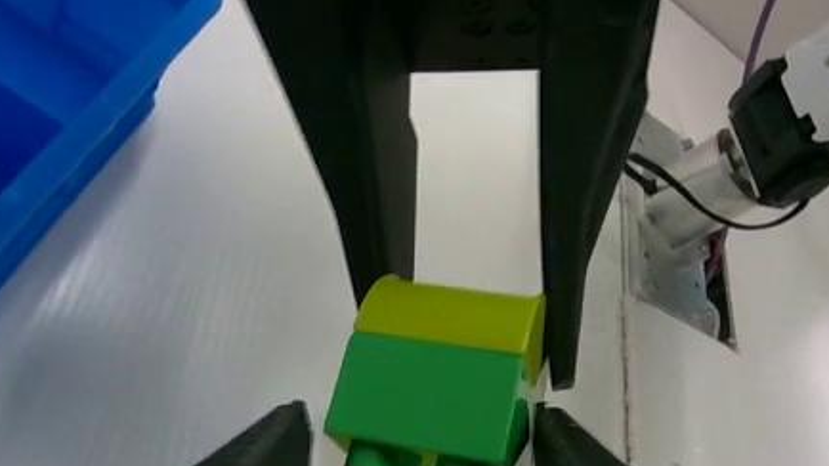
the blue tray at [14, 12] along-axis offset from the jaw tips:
251 mm
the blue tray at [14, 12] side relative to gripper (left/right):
left
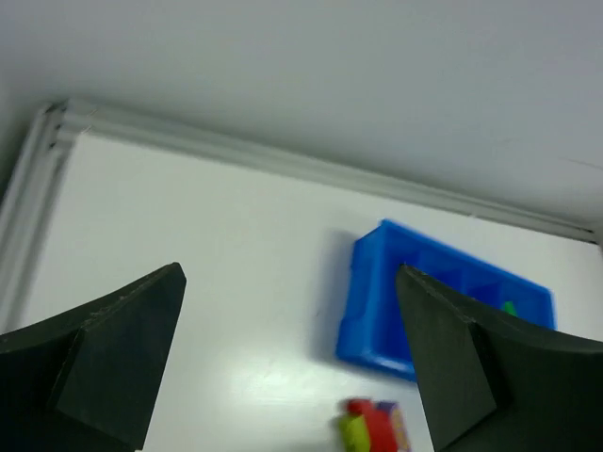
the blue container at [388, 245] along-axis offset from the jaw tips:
250 mm
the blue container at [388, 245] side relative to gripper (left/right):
right
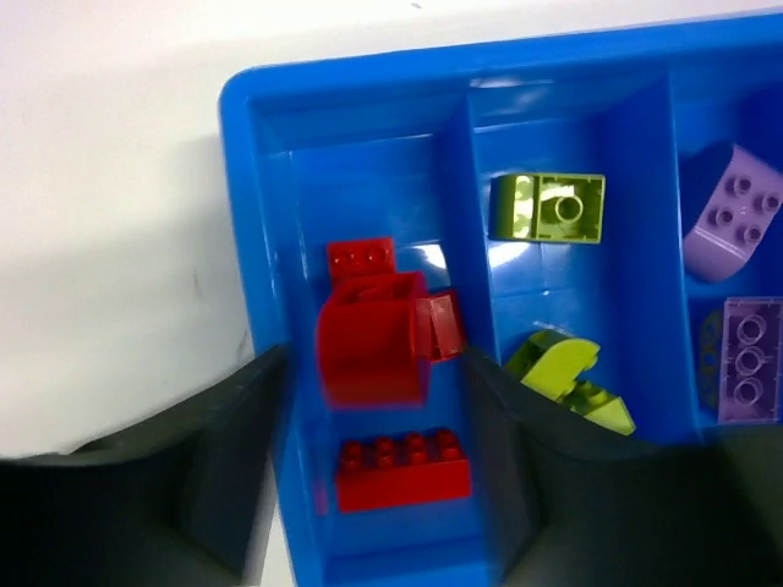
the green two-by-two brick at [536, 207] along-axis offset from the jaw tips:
96 mm
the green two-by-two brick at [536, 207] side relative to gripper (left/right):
right
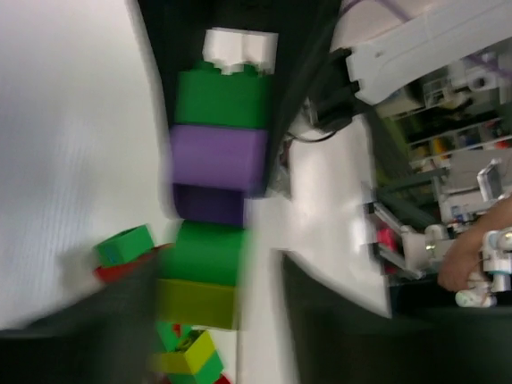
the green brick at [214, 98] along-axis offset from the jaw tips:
35 mm
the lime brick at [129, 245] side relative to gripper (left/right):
left
